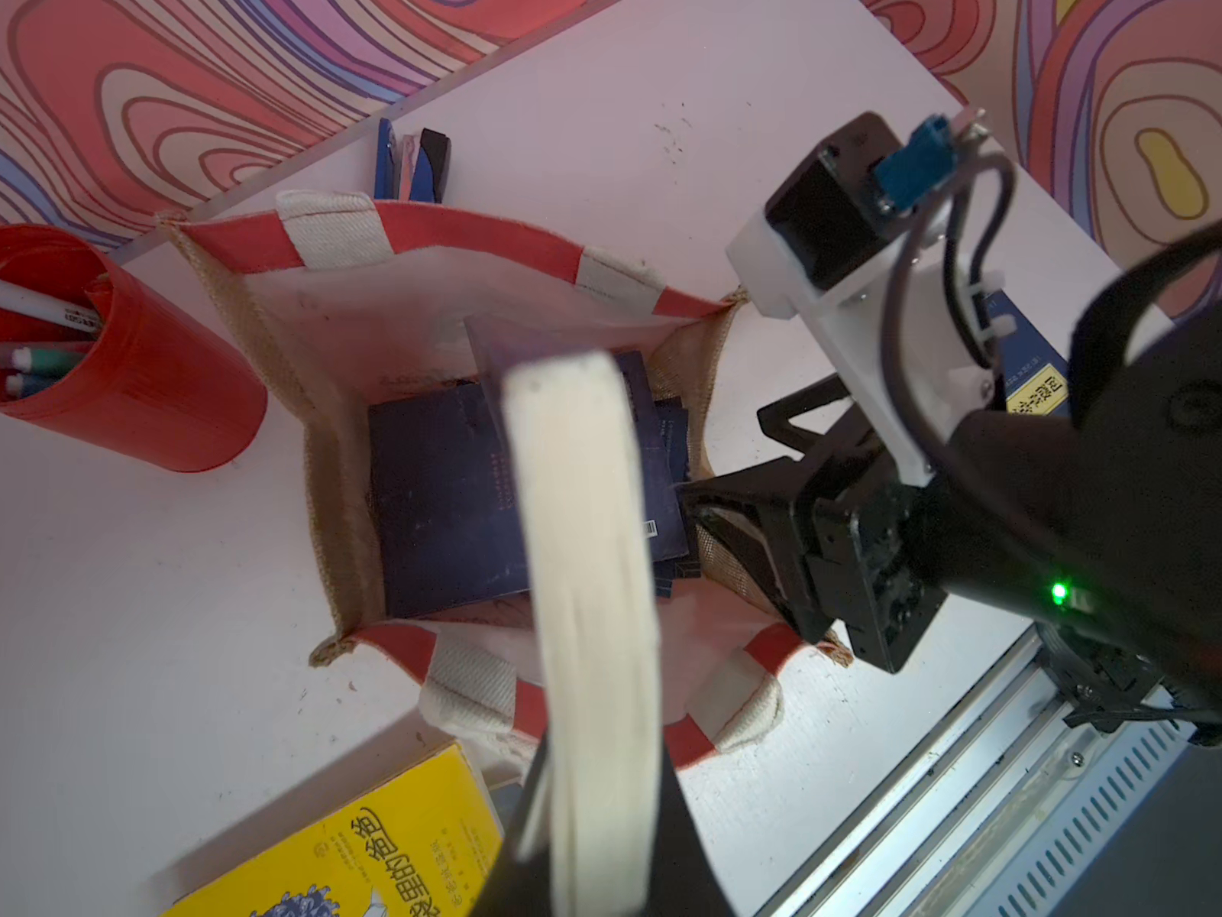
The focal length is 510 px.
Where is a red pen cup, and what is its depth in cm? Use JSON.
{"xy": [165, 396], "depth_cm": 33.3}
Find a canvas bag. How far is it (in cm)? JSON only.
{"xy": [343, 281], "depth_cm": 25.3}
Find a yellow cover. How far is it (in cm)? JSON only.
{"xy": [394, 857], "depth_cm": 33.2}
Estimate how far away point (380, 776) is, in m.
0.375
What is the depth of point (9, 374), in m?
0.319
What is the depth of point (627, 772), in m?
0.058
